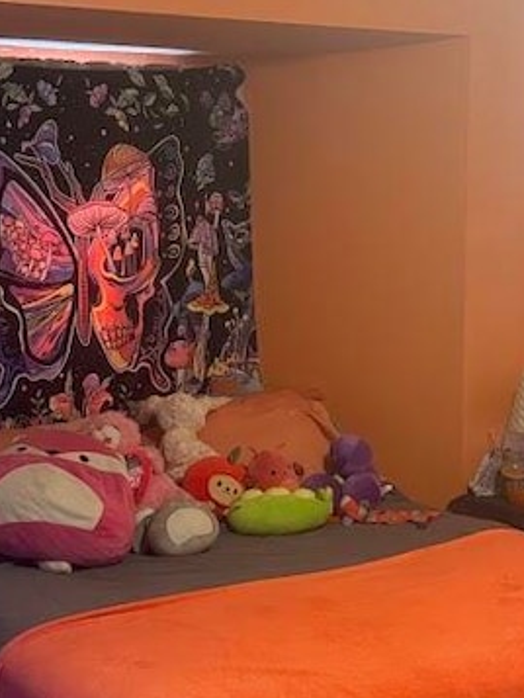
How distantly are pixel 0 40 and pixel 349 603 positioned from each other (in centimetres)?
214

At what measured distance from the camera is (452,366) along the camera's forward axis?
3752 millimetres

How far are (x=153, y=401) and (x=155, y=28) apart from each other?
1163mm

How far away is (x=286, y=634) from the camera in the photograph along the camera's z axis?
2.32 m

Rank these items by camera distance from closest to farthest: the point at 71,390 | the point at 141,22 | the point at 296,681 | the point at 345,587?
the point at 296,681
the point at 345,587
the point at 141,22
the point at 71,390

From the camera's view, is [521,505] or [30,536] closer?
[30,536]

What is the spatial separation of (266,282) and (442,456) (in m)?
0.98

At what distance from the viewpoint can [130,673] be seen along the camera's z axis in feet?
6.95

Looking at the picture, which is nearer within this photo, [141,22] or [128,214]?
[141,22]

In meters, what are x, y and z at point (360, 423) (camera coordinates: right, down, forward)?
(0.34, 0.26, 4.11)

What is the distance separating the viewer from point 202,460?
3.55m

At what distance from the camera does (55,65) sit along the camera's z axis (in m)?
3.87

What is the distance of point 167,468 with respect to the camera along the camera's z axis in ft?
11.8

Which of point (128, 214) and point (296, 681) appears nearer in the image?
point (296, 681)

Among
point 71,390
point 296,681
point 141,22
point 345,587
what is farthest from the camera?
point 71,390

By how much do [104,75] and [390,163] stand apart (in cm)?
97

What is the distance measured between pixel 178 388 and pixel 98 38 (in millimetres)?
1196

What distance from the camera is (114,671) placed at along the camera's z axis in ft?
7.02

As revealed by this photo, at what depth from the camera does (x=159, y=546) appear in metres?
3.08

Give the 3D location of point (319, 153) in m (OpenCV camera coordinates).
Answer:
(0.20, -0.66, 4.10)

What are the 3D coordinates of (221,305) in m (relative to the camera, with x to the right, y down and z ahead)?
(-0.14, -0.15, 4.26)

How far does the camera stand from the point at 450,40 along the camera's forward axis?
365cm

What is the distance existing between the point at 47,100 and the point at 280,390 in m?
1.23
